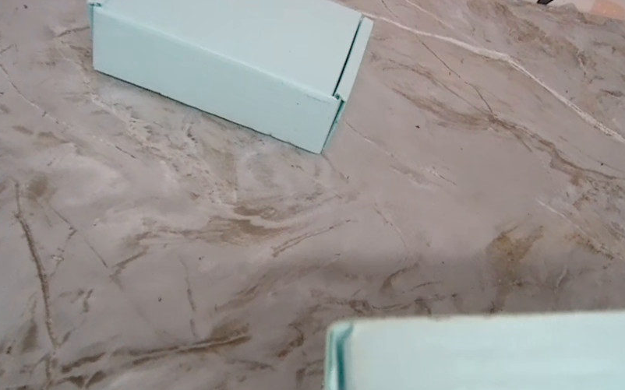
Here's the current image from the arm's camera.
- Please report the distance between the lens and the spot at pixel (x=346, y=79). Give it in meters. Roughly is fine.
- 0.32 m.
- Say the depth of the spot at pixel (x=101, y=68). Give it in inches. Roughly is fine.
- 13 in.
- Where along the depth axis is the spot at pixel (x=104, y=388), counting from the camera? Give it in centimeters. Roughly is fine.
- 22 cm.
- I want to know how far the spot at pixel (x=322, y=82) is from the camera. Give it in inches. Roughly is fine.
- 12 in.
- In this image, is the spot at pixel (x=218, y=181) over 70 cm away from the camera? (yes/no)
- No.
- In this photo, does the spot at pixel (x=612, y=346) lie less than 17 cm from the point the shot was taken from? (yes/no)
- Yes.
